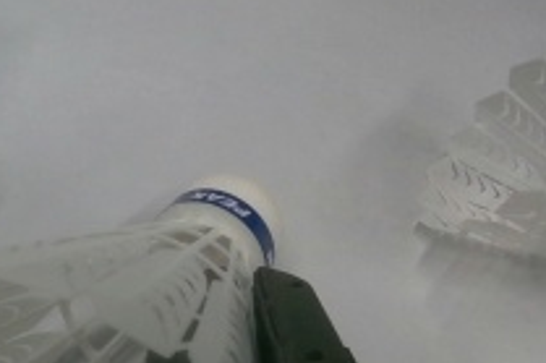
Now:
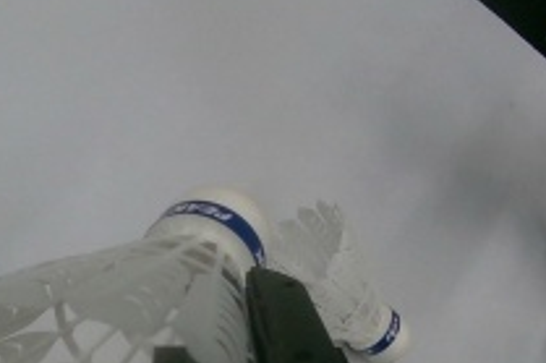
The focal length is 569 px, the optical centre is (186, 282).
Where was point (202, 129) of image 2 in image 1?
[330, 23]
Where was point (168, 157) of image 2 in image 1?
[284, 49]
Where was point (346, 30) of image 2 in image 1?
out of view
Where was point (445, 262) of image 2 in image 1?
out of view
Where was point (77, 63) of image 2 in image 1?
out of view
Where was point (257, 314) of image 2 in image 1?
on the gripper
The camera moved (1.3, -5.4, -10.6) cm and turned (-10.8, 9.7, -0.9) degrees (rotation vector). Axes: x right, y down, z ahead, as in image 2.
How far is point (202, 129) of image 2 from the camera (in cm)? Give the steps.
Match in image 1: (330, 23)
Lens distortion: small
Corrected for the turn = (330, 23) rotated by (10.8, -9.7, 0.9) degrees = (246, -108)
Parallax in y = -108 - 129 = -237 px
Pixels from centre = -108 - 282 = -390 px
Depth = (focal length * move down - pixels from centre * move ahead) / parallax = (569 * (-5.4) - (-390) * (-10.6)) / (-237) = (-3072.6 - 4134) / (-237) = -7206.6 / (-237) = 30.4 cm
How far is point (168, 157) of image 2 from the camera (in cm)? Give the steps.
Match in image 1: (284, 49)
Lens distortion: small
Corrected for the turn = (284, 49) rotated by (10.8, -9.7, 0.9) degrees = (196, -82)
Parallax in y = -82 - 157 = -239 px
Pixels from centre = -82 - 282 = -364 px
Depth = (focal length * move down - pixels from centre * move ahead) / parallax = (569 * (-5.4) - (-364) * (-10.6)) / (-239) = (-3072.6 - 3858.4) / (-239) = -6931 / (-239) = 29.0 cm
